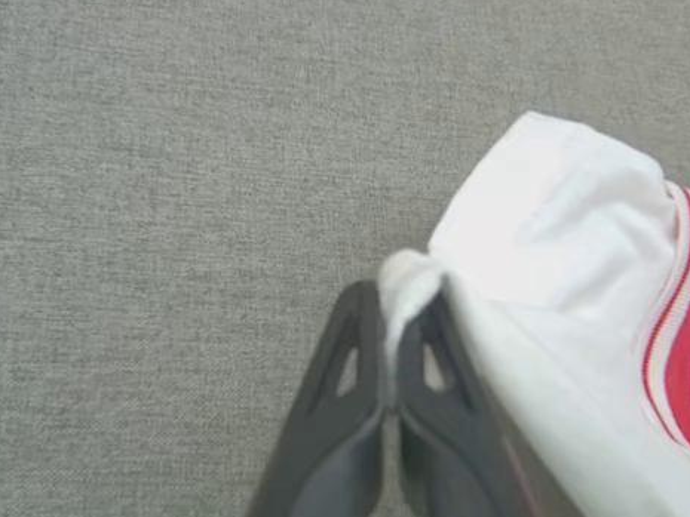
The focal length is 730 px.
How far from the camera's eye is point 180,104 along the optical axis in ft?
0.700

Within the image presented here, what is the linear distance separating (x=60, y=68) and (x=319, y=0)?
88 mm

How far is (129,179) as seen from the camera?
0.653 feet

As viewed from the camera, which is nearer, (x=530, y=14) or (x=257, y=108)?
(x=257, y=108)

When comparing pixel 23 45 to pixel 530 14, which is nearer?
pixel 23 45

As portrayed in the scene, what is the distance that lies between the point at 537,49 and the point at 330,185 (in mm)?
102

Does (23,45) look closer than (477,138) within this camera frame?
Yes

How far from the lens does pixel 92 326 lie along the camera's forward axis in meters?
0.182

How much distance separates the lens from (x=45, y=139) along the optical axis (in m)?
0.199

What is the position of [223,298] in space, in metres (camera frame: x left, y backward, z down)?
(0.032, -0.192, 0.010)

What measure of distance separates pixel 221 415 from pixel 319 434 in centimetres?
11.0

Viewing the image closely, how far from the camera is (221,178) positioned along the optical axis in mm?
206

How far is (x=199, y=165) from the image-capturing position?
206 mm

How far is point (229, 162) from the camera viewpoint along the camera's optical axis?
0.685ft

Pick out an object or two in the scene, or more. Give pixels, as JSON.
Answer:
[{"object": "white sleeve", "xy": [555, 218]}]

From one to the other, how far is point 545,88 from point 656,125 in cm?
4.4

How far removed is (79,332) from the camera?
18.0 cm

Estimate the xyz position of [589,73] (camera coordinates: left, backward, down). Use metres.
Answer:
(-0.089, -0.260, -0.068)
